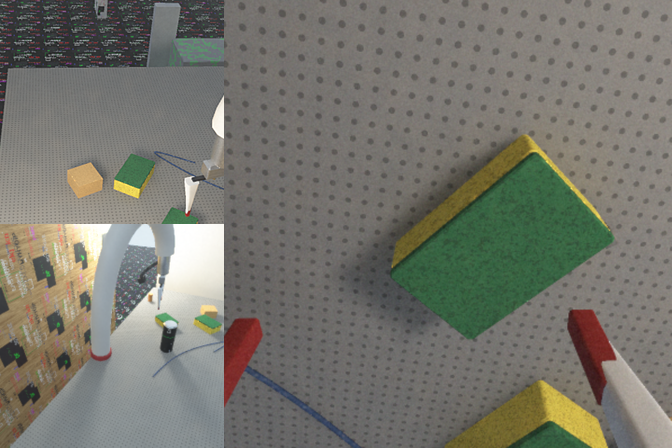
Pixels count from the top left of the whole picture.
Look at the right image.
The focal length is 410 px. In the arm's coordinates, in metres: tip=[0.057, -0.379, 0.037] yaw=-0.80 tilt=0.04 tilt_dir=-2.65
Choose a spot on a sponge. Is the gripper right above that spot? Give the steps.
Sponge: pixel (499, 240)
Where the gripper would land: (428, 163)
Gap right in the image ≈ 0.036 m
Gap up in the image ≈ -0.031 m
Image right, in the arm's axes = (cos(yaw), sin(yaw)) = (cos(-0.80), sin(-0.80)) = (0.697, -0.717)
Image up, in the arm's axes = (-sin(yaw), cos(yaw)) = (0.717, 0.697)
Move = gap right * image right + gap up * image up = 0.036 * (0.697, -0.717) + (-0.031) * (0.717, 0.697) = (0.003, -0.047) m
Goal = tip + move = (0.057, -0.379) + (0.003, -0.047) = (0.060, -0.426) m
Distance to move = sqrt(0.003^2 + (-0.047)^2) = 0.047 m
Lined up (within 0.02 m)? 0.047 >= 0.02, so no
